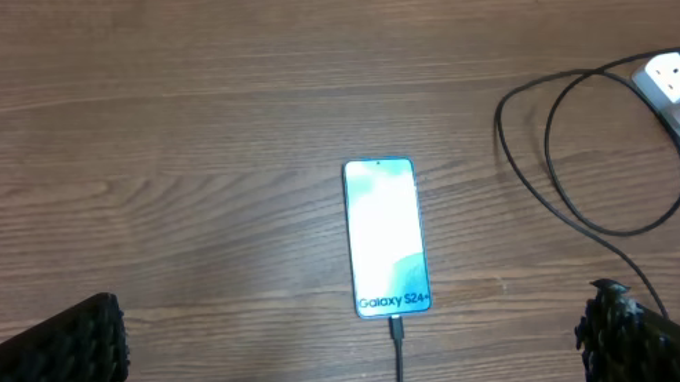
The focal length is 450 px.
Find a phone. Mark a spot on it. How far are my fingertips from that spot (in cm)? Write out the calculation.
Where the fingertips would meet: at (336, 318), depth ≈ 9.5 cm
Phone: at (386, 246), depth ≈ 45.2 cm
Forward = object depth - fingertip depth = 45.2 - 9.5 = 35.7 cm
Right of the fingertips ≈ 4.8 cm
Down from the fingertips ≈ 5.4 cm
Total distance = √(forward² + right² + down²) = √(35.7² + 4.8² + 5.4²) = 36.4 cm
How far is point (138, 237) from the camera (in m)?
0.427
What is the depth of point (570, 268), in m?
0.482
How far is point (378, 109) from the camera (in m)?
0.502
